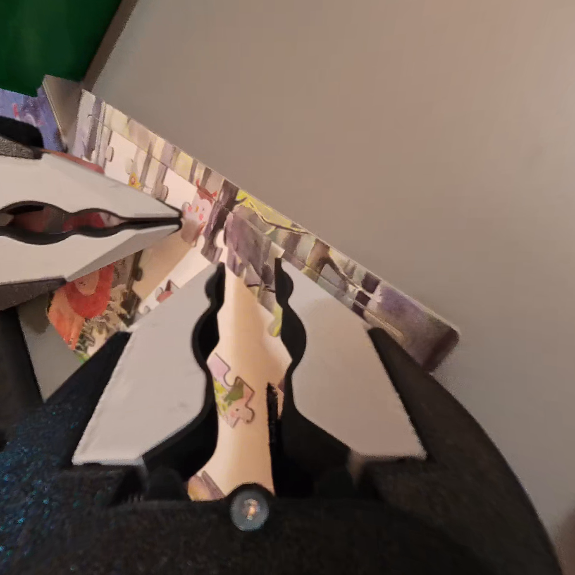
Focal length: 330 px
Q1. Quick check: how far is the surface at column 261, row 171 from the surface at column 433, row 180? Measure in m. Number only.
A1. 0.080

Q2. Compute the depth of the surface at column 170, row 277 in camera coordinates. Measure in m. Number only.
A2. 0.214

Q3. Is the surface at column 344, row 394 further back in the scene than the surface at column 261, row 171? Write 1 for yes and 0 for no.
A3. 0

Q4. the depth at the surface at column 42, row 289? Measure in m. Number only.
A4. 0.158

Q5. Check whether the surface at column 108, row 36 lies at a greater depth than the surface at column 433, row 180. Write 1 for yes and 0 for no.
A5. 1

